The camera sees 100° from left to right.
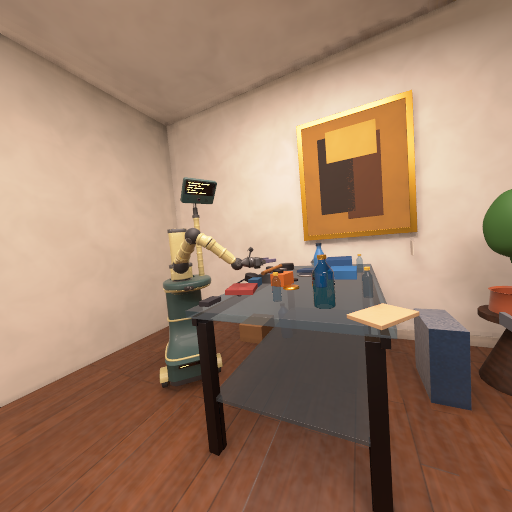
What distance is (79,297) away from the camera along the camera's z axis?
6.616 ft

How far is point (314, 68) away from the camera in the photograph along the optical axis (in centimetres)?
216.3

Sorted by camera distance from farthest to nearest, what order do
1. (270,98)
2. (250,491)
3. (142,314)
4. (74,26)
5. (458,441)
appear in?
(142,314) > (270,98) > (74,26) > (458,441) > (250,491)

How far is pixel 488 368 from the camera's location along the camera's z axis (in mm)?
1396

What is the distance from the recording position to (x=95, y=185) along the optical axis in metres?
2.19

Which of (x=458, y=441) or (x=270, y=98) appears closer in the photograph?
(x=458, y=441)

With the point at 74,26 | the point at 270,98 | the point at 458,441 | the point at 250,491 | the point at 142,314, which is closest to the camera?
the point at 250,491

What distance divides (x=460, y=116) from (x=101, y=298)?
360.7 centimetres

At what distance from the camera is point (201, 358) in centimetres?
104.4

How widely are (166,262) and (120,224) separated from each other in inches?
29.77

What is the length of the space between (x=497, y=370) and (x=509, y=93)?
6.520ft

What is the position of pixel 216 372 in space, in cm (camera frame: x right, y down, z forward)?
(-19.6, 57.9, 106.8)

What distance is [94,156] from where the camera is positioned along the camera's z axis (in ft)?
7.19

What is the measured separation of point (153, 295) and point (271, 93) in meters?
2.75

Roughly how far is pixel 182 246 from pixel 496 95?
2.59 meters

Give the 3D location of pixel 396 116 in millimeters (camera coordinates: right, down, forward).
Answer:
(1227, -1218, 1878)

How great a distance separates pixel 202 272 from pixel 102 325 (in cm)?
134.0

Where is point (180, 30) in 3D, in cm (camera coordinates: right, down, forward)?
(-60.9, -181.9, 173.4)

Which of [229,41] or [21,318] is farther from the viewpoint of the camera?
[229,41]

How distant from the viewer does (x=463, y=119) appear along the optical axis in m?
1.73

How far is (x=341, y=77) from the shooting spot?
6.787 feet

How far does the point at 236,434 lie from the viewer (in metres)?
1.17
